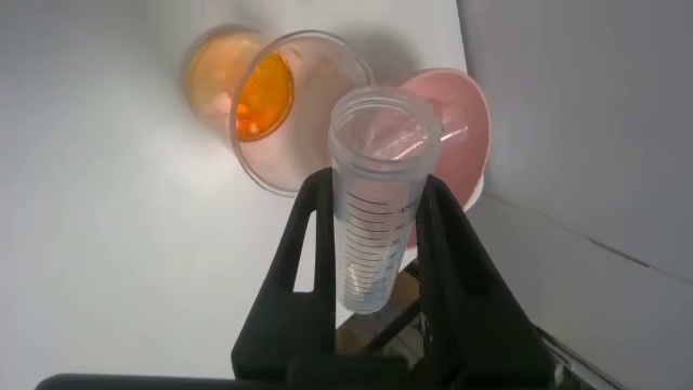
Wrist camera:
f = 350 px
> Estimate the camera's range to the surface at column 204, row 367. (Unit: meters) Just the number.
0.323
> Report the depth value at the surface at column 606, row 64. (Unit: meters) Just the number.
0.255
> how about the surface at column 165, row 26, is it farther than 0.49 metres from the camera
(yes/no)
no
